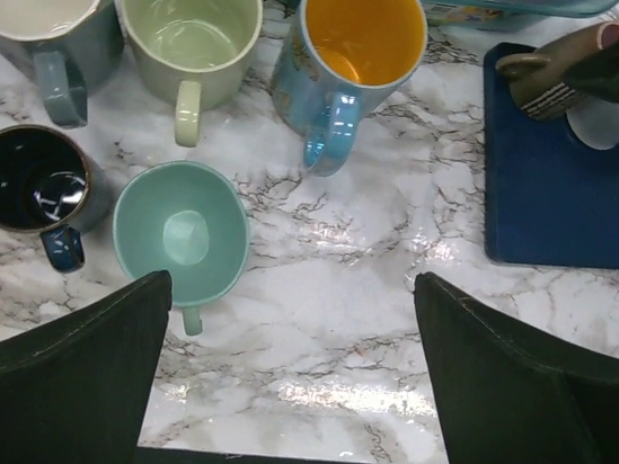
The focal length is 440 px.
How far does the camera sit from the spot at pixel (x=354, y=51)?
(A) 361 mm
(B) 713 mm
A

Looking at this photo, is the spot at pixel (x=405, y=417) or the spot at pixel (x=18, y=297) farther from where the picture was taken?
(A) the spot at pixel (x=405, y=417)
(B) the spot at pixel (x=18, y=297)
A

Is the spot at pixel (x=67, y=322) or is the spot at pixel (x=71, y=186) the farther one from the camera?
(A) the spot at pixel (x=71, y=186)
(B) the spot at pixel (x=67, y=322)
A

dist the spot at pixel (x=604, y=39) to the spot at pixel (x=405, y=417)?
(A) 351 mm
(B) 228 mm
A

